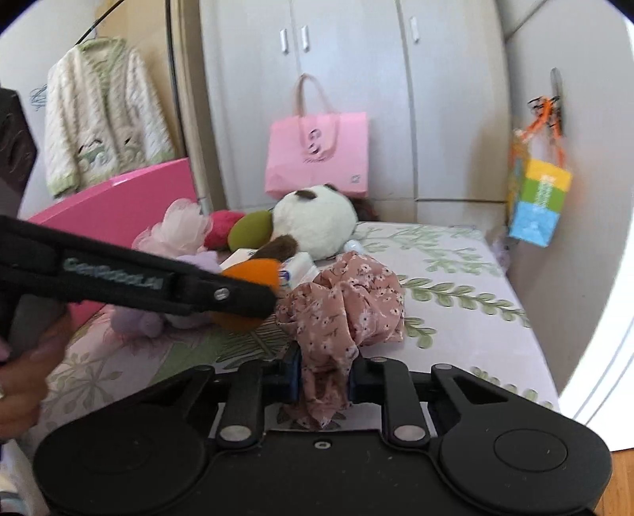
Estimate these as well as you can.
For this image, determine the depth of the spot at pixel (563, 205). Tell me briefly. About 47.2 cm.
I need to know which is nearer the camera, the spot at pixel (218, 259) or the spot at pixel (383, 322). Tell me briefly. The spot at pixel (383, 322) is closer to the camera.
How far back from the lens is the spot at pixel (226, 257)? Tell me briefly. 31.4 cm.
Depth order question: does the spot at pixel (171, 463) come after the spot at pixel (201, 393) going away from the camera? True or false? False
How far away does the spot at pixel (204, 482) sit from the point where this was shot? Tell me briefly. Close to 4.2 cm.
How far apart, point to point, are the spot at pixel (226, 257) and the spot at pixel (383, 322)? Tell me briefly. approx 22.9 cm
